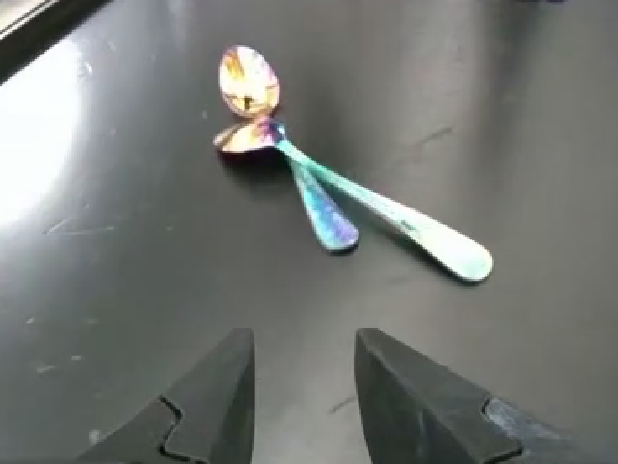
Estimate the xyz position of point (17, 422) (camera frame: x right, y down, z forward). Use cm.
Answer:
(-11.2, 7.3, 19.5)

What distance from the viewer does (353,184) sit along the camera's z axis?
26.6cm

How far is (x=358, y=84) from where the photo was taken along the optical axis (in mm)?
346

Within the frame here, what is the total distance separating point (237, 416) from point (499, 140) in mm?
255

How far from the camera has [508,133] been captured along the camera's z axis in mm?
296

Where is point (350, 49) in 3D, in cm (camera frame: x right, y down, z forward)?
(2.7, -12.3, 37.9)

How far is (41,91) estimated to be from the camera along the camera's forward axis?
38.8cm

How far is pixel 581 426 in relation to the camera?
18.1cm

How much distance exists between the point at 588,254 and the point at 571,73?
143 millimetres

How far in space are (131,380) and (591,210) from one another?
20.9cm

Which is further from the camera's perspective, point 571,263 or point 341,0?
point 341,0

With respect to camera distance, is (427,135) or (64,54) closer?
(427,135)

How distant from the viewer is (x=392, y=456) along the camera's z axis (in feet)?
0.28

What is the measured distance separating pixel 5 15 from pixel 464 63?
2.83 meters

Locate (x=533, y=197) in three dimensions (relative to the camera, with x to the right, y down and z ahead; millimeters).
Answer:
(101, -15, 260)

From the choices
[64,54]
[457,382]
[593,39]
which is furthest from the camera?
[64,54]

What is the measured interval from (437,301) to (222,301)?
0.09 meters

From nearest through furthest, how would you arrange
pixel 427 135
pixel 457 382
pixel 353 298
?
pixel 457 382 → pixel 353 298 → pixel 427 135

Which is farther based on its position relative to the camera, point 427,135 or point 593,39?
point 593,39

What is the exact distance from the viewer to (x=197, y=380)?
7.8 cm

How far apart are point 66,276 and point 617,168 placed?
26.5cm

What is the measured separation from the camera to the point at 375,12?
41.4cm

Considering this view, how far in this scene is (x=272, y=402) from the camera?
0.638 feet
